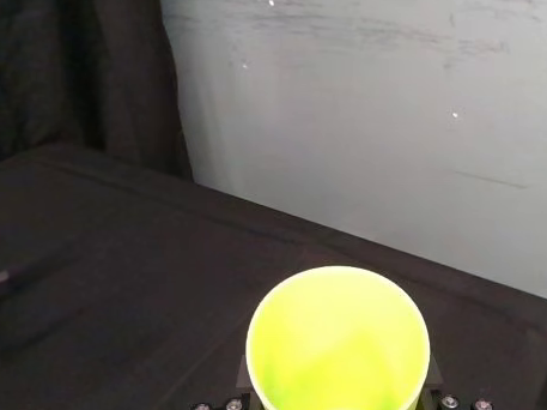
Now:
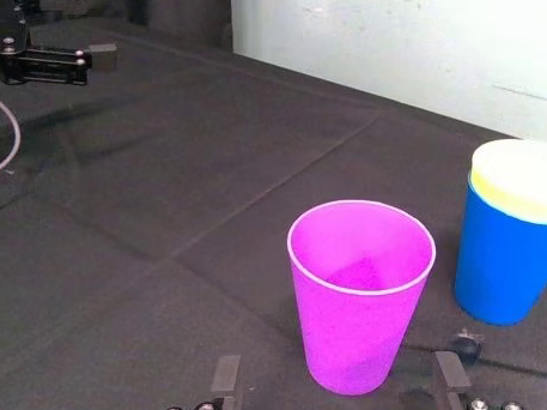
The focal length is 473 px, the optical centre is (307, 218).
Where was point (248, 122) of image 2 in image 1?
[175, 280]
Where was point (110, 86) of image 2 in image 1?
[49, 243]
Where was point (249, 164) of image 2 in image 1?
[167, 343]
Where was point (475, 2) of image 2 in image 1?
[412, 93]
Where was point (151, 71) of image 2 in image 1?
[92, 215]
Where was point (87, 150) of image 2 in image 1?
[13, 341]
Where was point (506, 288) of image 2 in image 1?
out of view
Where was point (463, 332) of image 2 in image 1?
out of view
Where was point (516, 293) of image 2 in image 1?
out of view
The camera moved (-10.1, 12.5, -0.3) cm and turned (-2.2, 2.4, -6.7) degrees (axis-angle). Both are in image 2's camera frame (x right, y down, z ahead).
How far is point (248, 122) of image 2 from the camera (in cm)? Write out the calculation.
In image 1: (175, 280)
Lens distortion: small
With the camera's turn undone = (175, 280) rotated by (2.2, -2.4, 6.7) degrees = (149, 245)
Disparity in y = 245 - 122 = 123 px
Pixels from centre = 245 - 218 = 27 px
Depth = (focal length * move down - pixels from centre * move ahead) / disparity = (473 * 12.5 - 27 * (-0.3)) / 123 = (5912.5 - (-8.1)) / 123 = 5920.6 / 123 = 48.1 cm
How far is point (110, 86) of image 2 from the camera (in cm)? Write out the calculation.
In image 1: (49, 243)
Lens distortion: small
With the camera's turn undone = (49, 243) rotated by (2.2, -2.4, 6.7) degrees = (23, 193)
Disparity in y = 193 - 86 = 107 px
Pixels from centre = 193 - 218 = -25 px
Depth = (focal length * move down - pixels from centre * move ahead) / disparity = (473 * 12.5 - (-25) * (-0.3)) / 107 = (5912.5 - 7.5) / 107 = 5905 / 107 = 55.2 cm
